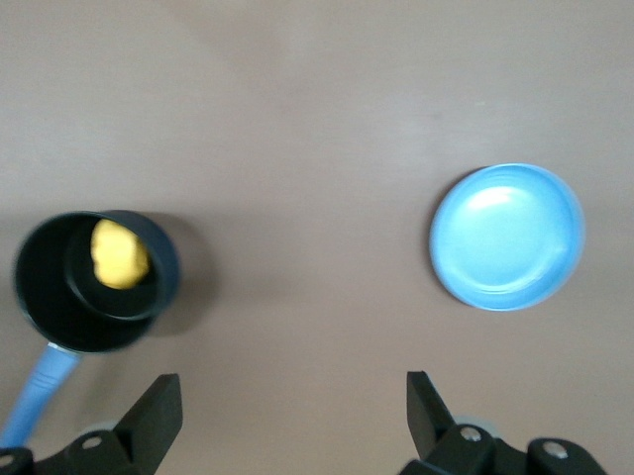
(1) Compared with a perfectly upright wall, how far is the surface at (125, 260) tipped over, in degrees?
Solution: 76 deg.
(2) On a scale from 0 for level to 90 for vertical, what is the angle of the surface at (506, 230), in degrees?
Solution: 1 deg.
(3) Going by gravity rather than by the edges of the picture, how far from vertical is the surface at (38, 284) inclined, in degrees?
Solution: 7 deg.
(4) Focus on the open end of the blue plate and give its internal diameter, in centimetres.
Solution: 19 cm.
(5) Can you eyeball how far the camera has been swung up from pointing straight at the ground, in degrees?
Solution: 9 deg.
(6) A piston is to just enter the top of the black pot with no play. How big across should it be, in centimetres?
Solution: 16 cm.
